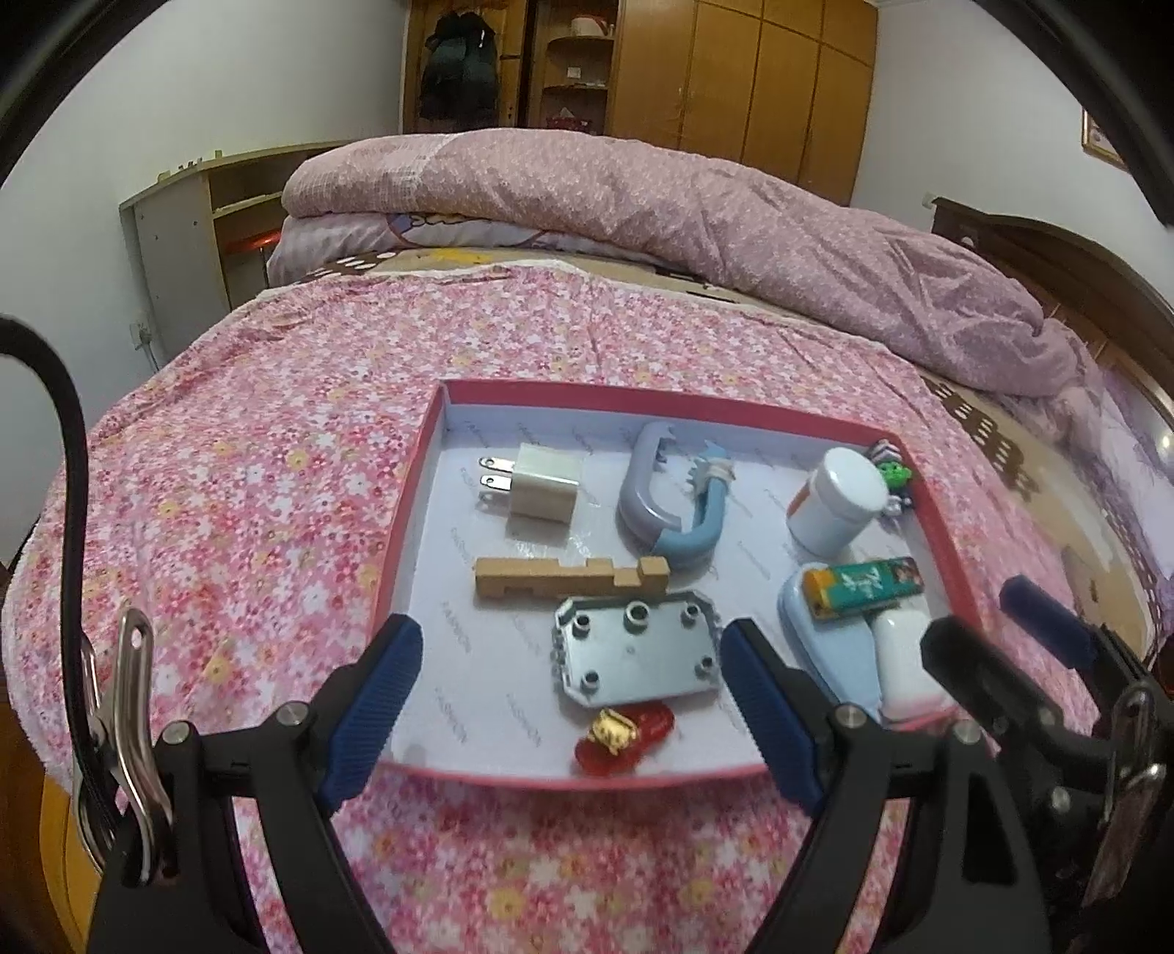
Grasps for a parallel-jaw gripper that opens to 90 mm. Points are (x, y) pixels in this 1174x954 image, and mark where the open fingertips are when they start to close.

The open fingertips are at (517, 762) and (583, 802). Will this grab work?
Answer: No

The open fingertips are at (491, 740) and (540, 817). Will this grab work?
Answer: Yes

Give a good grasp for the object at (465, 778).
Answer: [[527, 843], [561, 721]]

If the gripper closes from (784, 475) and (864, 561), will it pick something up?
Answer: Yes

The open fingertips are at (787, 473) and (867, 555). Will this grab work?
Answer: Yes

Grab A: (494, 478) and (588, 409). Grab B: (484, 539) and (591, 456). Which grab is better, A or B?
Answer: B

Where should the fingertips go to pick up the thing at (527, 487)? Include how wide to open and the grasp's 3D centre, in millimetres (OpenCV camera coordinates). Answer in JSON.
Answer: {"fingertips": [[492, 484], [599, 509]], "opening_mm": 50, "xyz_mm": [-11, -2, 202]}

